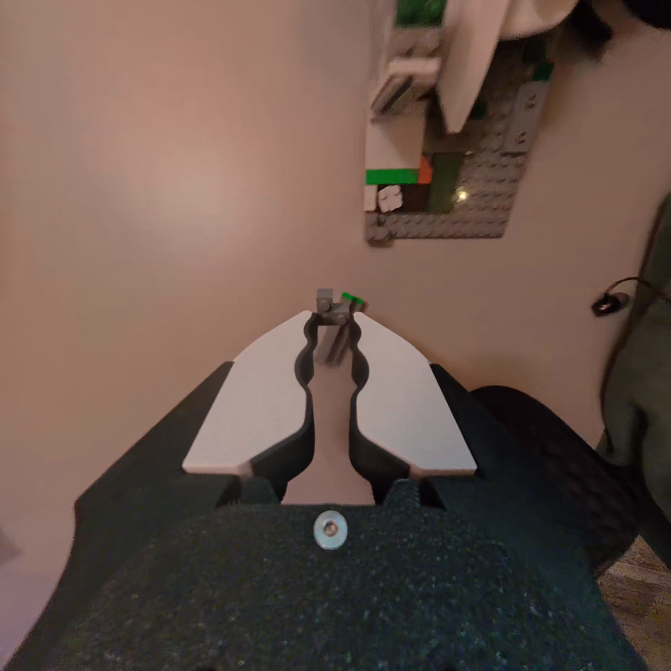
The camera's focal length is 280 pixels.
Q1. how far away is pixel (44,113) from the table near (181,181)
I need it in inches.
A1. About 3.7 inches.

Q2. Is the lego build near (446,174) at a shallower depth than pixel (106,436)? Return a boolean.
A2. true

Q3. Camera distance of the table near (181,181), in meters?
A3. 0.189 meters, roughly.

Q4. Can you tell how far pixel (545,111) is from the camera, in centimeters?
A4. Depth: 18.3 centimeters.

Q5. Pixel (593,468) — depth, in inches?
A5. Approximately 8.1 inches.

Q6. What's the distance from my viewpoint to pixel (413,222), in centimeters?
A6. Roughly 19.2 centimeters from the viewpoint.

